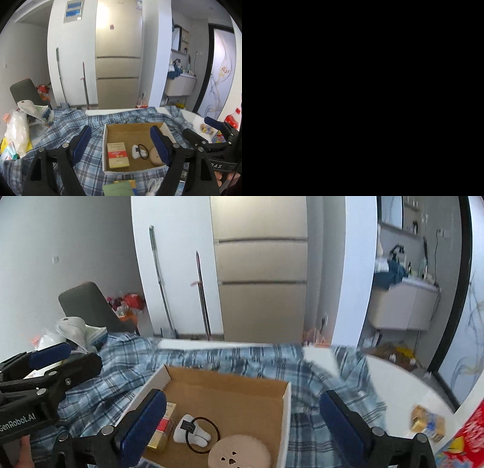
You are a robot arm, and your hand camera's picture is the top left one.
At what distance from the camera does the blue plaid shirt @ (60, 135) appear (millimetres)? Somewhere near 285mm.
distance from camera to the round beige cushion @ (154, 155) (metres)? The round beige cushion @ (154, 155) sits about 0.248m away.
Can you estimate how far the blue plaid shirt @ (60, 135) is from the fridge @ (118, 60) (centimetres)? I'd say 93.2cm.
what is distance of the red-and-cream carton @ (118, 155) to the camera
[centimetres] Close to 24.3cm.
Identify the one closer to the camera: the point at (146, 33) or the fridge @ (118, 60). The fridge @ (118, 60).
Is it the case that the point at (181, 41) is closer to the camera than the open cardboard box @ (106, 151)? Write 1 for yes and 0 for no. 0
